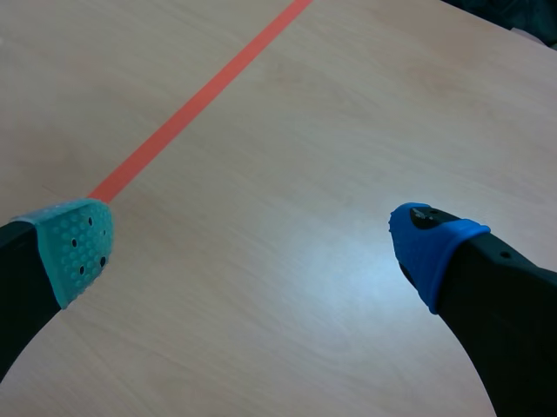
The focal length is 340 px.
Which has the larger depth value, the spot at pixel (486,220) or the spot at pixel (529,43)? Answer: I'd go with the spot at pixel (529,43).
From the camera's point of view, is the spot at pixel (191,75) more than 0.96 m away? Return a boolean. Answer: False
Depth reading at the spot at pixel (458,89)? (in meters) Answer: The spot at pixel (458,89) sits about 0.427 m away.
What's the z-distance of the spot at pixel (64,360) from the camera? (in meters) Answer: Estimated at 0.246 m.
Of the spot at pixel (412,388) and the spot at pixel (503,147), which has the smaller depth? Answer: It looks like the spot at pixel (412,388) is nearer.
